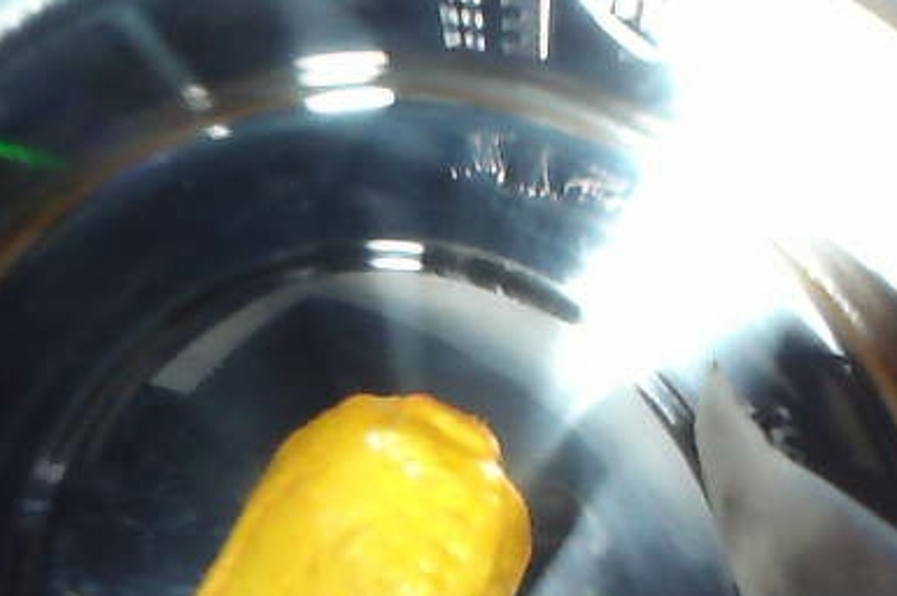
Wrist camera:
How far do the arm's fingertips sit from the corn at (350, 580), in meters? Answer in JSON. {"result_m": 0.023}
